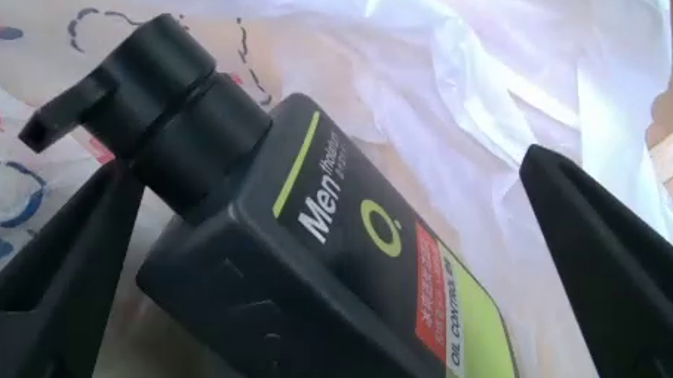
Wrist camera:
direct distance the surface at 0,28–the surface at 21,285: 0.11 m
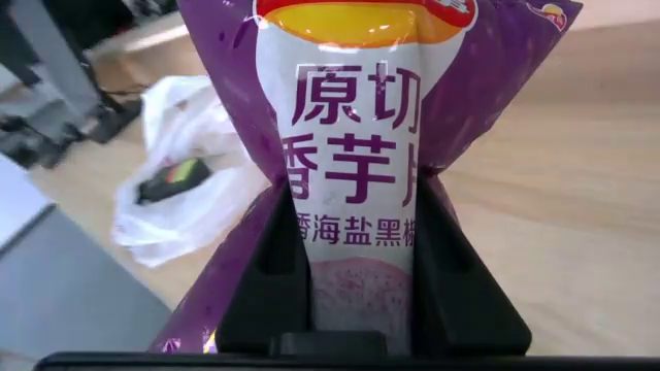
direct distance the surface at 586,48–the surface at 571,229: 0.24 m
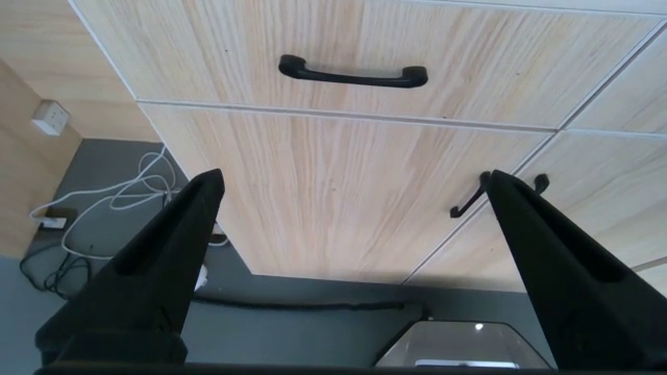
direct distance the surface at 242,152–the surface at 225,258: 0.67 m
